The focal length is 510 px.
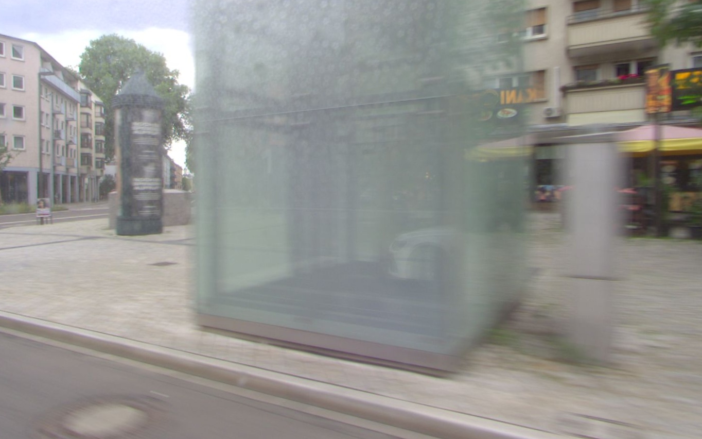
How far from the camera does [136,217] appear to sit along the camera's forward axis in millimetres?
16001

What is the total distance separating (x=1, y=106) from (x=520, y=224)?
5356cm

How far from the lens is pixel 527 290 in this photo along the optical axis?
6818mm

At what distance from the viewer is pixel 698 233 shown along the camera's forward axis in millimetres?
13220

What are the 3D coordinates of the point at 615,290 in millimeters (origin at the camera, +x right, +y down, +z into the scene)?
(2153, 548, 4313)

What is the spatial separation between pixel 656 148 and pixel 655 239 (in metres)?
3.26

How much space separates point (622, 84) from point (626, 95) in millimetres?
458

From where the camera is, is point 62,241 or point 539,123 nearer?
point 62,241

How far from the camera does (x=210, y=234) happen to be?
510 centimetres

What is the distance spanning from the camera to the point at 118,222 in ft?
53.1

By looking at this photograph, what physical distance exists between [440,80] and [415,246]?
1251 millimetres

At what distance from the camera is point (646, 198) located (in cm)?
1391

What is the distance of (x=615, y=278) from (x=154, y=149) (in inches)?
591

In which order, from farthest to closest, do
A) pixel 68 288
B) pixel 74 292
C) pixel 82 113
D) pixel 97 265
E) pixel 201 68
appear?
1. pixel 82 113
2. pixel 97 265
3. pixel 68 288
4. pixel 74 292
5. pixel 201 68

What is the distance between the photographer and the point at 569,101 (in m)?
22.0

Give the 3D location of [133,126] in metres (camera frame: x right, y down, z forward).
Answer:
(-7.09, -2.89, 15.84)

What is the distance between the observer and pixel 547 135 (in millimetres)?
22652

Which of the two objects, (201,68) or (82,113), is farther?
(82,113)

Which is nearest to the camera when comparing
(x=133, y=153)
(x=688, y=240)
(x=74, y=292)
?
(x=74, y=292)

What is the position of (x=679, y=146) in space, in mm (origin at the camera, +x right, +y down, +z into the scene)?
(9414, -2060, 15140)

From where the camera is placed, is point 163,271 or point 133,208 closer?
point 163,271

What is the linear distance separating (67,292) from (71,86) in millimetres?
61538

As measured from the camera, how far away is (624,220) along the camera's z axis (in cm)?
420
